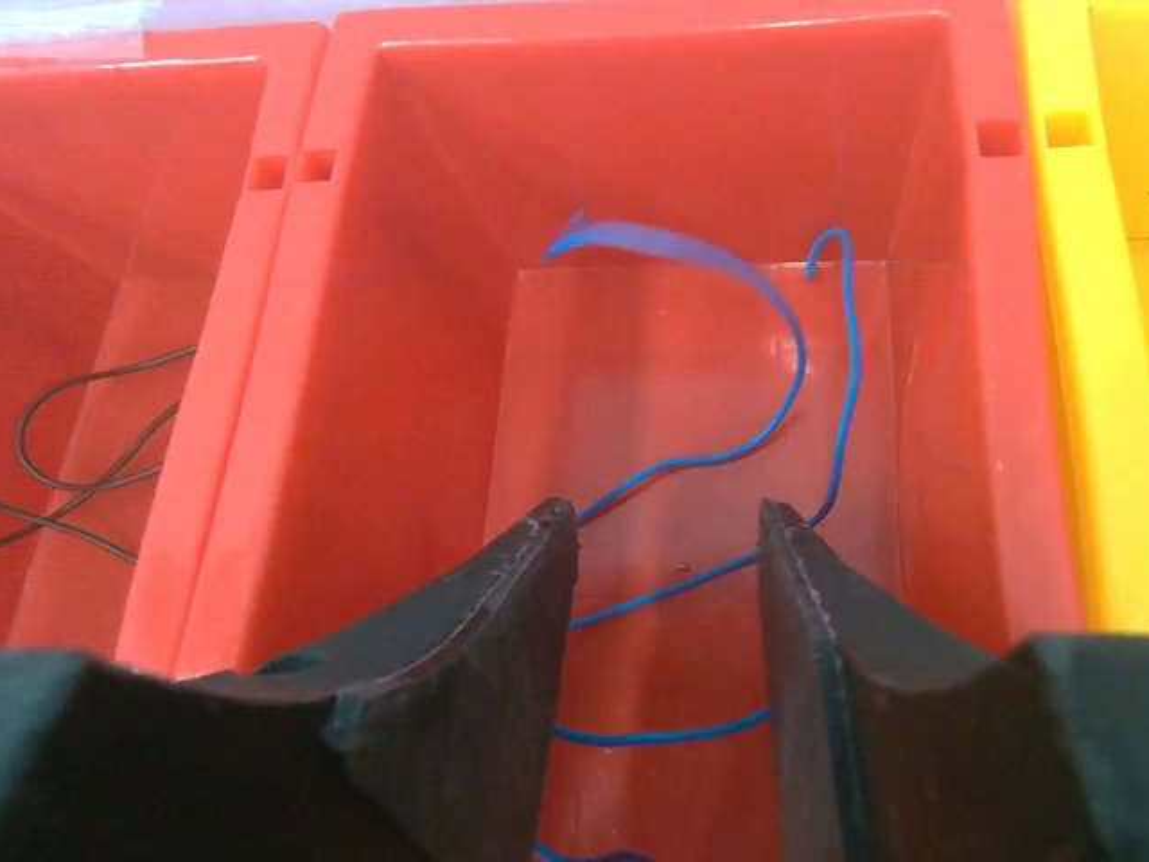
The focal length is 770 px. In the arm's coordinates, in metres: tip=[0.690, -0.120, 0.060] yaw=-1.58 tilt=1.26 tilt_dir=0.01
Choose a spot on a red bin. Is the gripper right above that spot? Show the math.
Red bin: at (385, 270)
Going straight down, the gripper lands at: (680, 557)
Error right in the picture ~ -0.048 m
Error up in the picture ~ 0.043 m
Picture right, in the arm's axes = (cos(yaw), sin(yaw)) = (cos(-1.58), sin(-1.58)) = (-0.009, -1.000)
Picture up, in the arm's axes = (-sin(yaw), cos(yaw)) = (1.000, -0.009)
Move = error right * picture right + error up * picture up = -0.048 * (-0.009, -1.000) + 0.043 * (1.000, -0.009) = (0.043, 0.048) m
Target = tip + move = (0.690, -0.120) + (0.043, 0.048) = (0.733, -0.072) m
Length of the move = sqrt(0.043**2 + 0.048**2) = 0.064 m
Lined up (within 0.02 m)? 0.064 >= 0.02, so no
